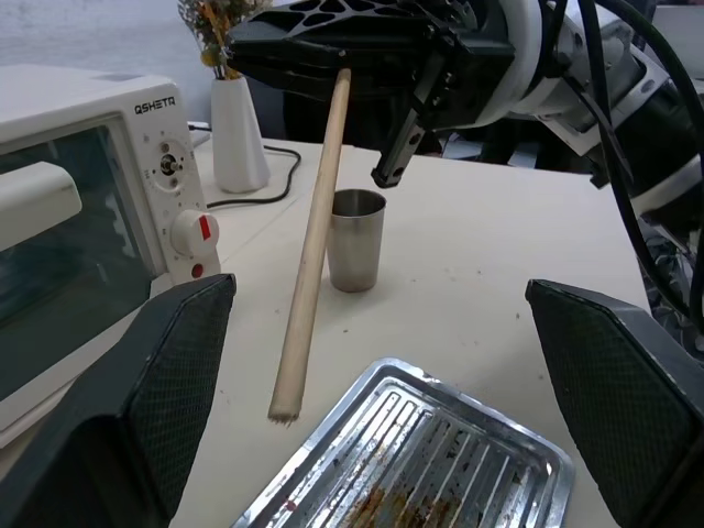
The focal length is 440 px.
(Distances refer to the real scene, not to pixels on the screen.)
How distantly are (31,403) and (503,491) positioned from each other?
11.29 inches

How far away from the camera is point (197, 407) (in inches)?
3.04

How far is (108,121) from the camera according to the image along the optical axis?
0.844 ft

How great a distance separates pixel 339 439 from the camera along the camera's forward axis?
0.919 ft

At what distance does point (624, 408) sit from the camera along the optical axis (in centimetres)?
6.8

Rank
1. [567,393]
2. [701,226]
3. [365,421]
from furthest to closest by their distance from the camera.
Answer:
[365,421] > [701,226] > [567,393]

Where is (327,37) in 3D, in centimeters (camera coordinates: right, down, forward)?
(-0.7, -7.4, 13.8)

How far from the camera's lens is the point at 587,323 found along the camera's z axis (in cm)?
7.9

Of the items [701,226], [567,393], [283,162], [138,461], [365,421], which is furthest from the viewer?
[283,162]

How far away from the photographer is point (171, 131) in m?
0.297

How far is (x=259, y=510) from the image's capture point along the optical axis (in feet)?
0.783

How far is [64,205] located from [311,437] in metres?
0.192

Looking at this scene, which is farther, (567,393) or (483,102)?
(483,102)

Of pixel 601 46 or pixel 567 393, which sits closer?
pixel 567 393

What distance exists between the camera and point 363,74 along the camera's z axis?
153 mm

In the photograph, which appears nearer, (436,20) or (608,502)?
(608,502)

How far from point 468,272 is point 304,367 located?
0.377m

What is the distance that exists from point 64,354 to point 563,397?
29.9cm

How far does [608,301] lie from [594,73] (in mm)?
160

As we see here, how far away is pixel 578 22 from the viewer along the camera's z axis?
19.6 centimetres

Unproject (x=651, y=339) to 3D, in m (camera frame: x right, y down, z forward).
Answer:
(0.047, 0.011, 0.068)

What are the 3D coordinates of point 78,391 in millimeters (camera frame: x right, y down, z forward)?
(-38, 17, 60)

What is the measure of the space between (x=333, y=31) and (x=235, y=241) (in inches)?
15.94
